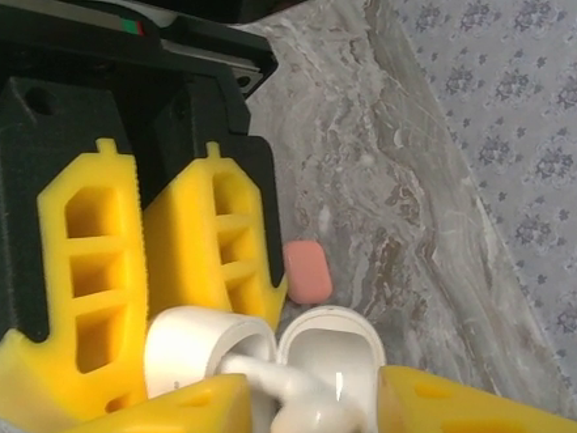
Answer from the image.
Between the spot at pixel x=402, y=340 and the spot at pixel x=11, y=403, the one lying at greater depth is the spot at pixel x=402, y=340.
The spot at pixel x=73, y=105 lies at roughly 0.102 meters from the camera.
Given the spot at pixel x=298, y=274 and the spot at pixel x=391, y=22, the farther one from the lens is the spot at pixel x=391, y=22.
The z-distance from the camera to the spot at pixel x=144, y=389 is 0.100 meters.
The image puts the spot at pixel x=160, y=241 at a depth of 0.128 meters.
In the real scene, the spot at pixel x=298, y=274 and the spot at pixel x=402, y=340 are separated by 0.131 meters, point to point.
